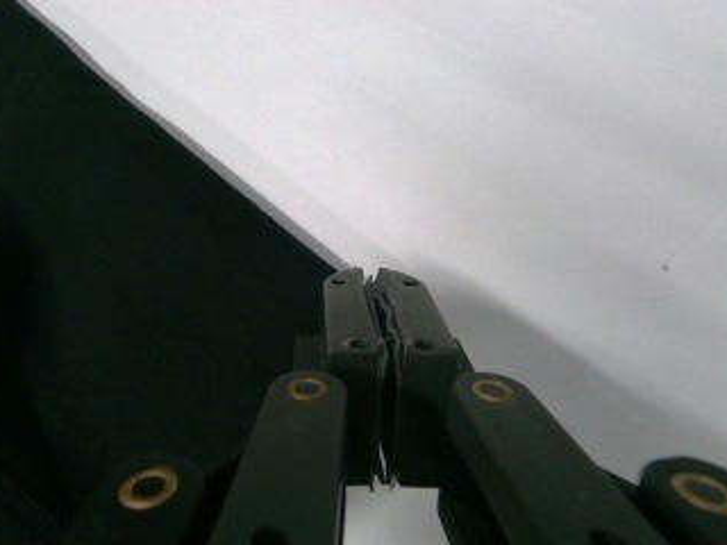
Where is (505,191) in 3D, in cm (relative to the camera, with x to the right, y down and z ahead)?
(3.4, -1.9, 12.2)

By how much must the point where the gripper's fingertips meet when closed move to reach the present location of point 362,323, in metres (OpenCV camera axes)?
(0.001, 0.002, -0.030)

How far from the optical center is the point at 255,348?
0.108 m

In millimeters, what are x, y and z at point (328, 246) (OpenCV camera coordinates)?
(-10, -7, 131)

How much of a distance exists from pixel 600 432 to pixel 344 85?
111 millimetres

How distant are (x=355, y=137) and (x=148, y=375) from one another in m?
0.086

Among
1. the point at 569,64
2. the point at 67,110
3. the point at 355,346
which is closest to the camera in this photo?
the point at 355,346

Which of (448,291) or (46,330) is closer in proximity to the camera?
(448,291)

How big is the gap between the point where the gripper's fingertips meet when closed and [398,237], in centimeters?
2.3

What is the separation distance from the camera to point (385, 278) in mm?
118

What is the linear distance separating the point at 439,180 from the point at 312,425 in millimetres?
83

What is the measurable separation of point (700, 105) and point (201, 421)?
0.130 meters

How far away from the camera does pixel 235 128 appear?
0.496 ft

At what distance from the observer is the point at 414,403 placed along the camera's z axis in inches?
3.01

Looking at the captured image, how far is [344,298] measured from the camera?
0.297 ft

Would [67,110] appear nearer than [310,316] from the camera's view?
No

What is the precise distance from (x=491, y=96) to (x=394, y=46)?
35mm

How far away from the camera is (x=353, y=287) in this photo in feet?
0.312

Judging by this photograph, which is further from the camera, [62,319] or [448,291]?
[62,319]

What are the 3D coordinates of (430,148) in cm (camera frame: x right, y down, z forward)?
(1.7, -3.3, 13.2)

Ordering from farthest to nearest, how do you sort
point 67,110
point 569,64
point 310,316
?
point 67,110
point 569,64
point 310,316

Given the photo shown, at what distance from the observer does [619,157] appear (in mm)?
118

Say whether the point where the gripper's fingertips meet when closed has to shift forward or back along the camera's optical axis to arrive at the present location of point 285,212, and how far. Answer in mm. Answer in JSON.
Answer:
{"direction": "forward", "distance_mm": 25}

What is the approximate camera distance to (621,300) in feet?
0.353

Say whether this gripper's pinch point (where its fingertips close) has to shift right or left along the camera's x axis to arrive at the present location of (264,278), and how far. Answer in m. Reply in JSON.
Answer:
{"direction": "left", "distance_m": 0.025}

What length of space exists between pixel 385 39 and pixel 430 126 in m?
0.035

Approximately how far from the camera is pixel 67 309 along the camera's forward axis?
0.141m
